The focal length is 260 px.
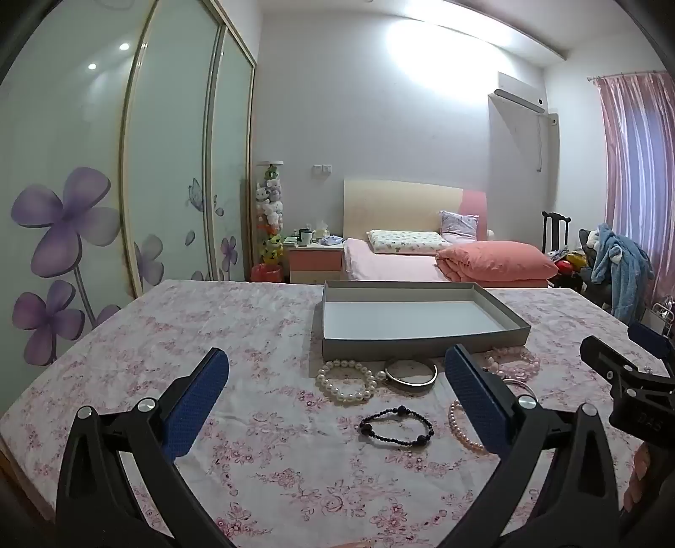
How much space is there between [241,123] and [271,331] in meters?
2.173

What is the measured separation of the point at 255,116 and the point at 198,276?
5.398ft

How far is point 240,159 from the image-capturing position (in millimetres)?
1997

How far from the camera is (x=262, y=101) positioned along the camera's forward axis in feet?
6.645

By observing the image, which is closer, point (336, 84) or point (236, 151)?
point (236, 151)

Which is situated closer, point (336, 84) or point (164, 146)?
point (164, 146)

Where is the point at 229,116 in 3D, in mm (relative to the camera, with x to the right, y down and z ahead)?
(-812, -1187, 1589)

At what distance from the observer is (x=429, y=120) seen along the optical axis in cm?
213.1

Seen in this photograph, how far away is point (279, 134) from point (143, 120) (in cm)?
159.0

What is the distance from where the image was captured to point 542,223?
245.1 centimetres

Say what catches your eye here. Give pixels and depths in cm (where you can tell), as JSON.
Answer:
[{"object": "black bead bracelet", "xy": [397, 426]}, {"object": "white pearl bracelet", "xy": [347, 382]}, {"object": "floral tablecloth", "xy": [169, 329], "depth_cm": 35.9}, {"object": "wardrobe", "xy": [127, 169], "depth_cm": 65.6}, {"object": "wide silver bangle", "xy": [411, 375]}]

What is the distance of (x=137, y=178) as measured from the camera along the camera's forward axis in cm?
78.1

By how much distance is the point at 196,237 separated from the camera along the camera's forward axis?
1.393 metres

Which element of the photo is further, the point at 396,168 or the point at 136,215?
the point at 396,168

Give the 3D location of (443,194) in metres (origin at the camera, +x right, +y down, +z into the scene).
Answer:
(1.034, -0.772, 2.292)

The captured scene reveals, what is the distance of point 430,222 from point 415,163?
592 millimetres

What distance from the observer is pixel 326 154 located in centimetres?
222.5

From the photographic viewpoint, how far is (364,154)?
2.232 m
